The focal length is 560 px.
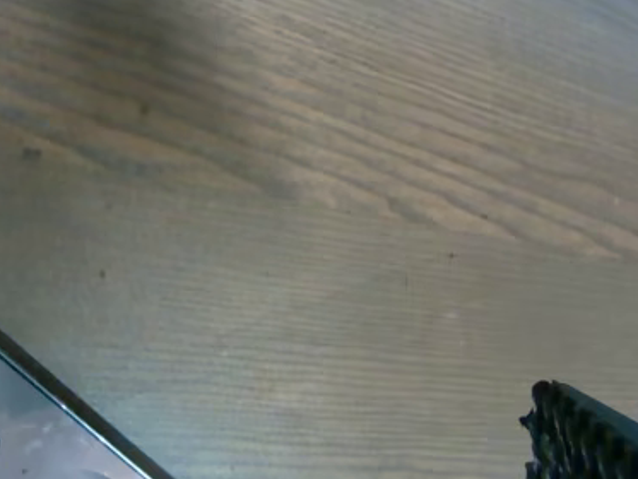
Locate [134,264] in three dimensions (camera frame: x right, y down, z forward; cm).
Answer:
(-8.8, 1.2, 25.9)

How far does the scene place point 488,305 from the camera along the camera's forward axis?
1.186ft

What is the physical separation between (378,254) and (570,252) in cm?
16.1

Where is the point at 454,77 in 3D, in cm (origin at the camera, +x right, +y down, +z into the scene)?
(8.9, -10.8, 37.5)

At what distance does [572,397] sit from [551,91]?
1.246 feet

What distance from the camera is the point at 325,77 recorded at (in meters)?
0.325

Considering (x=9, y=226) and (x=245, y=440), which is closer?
(x=9, y=226)

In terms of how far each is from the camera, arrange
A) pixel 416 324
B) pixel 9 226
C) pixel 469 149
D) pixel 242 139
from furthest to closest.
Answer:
pixel 469 149 → pixel 416 324 → pixel 242 139 → pixel 9 226

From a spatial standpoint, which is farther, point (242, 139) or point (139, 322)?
point (242, 139)

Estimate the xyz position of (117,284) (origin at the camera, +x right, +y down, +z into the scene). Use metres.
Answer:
(-0.095, 0.021, 0.254)

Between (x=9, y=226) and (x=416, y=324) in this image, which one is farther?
(x=416, y=324)

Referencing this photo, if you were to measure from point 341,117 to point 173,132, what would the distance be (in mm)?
102

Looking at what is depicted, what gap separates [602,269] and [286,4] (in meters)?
0.291

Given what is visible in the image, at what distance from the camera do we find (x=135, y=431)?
25.0 centimetres

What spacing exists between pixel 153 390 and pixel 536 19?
0.376m

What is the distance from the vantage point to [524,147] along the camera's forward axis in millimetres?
398

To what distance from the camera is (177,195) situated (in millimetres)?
273

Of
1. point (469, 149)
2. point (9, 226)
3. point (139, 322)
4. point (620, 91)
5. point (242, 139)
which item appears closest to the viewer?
point (9, 226)

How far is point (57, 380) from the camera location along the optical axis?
0.236m

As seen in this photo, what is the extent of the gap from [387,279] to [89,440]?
178 millimetres

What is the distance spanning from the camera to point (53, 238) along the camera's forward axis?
243mm

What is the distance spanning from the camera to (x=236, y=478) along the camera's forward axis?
10.63 inches

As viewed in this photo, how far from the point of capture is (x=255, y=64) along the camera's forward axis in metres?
0.304
